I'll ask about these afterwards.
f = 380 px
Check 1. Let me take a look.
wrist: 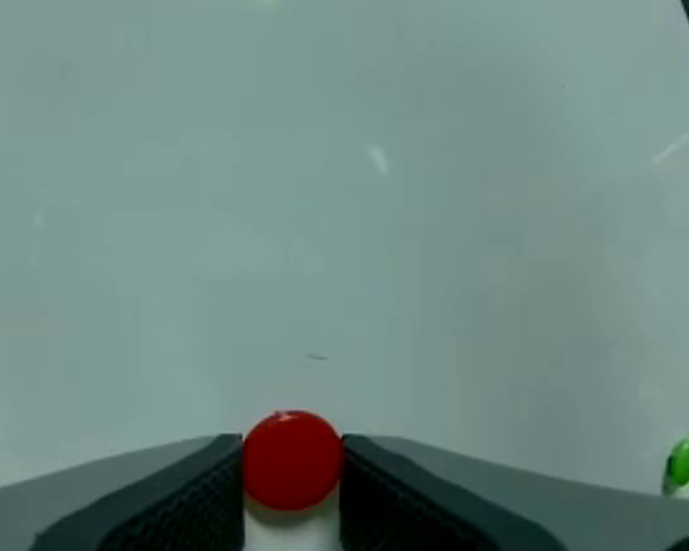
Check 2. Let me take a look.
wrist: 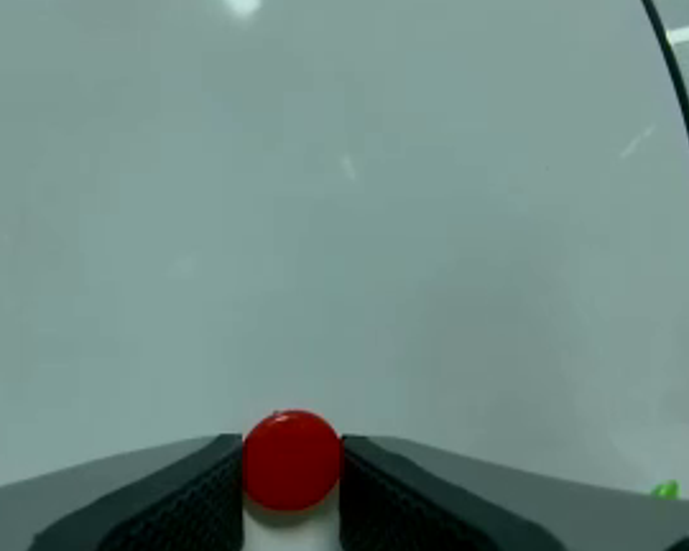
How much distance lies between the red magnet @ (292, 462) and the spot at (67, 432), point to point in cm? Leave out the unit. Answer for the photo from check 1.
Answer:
6.5
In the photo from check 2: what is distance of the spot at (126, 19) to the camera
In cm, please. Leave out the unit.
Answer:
9.7
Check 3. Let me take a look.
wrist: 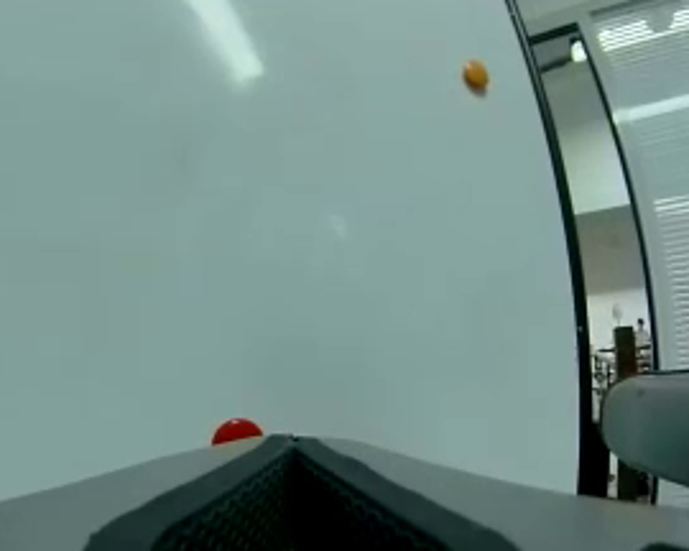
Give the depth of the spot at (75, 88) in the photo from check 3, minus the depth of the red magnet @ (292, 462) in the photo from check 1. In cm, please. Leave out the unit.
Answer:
9.3
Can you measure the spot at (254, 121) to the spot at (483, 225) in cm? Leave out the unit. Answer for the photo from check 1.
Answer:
8.6
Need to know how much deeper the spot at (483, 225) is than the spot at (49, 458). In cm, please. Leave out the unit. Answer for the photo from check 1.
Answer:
4.8
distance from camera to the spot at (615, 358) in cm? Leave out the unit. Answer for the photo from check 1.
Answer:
15.8
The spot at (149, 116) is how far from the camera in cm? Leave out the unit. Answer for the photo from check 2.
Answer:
10.0
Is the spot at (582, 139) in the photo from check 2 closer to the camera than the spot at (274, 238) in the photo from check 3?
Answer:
yes
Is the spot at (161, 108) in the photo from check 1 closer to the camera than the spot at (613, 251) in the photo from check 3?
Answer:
yes
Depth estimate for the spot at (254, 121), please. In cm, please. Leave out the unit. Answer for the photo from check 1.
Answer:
11.0
